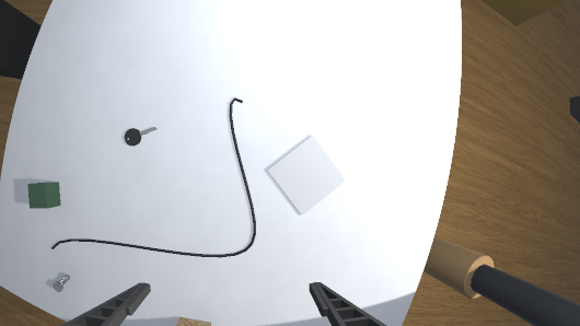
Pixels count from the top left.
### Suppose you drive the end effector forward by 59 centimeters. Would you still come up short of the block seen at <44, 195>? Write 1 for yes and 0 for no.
0

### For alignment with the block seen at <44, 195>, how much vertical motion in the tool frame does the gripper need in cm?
1.3 centimeters up

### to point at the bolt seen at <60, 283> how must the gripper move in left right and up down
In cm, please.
31.0 centimeters to the left / 14.2 centimeters down

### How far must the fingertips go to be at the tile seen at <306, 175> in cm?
30.9 centimeters

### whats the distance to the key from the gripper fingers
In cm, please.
34.3 centimeters

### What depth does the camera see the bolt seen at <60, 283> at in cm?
40.2 centimeters

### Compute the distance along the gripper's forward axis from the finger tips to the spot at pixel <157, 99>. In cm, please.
29.2 centimeters

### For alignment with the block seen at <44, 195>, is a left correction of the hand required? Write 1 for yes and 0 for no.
1

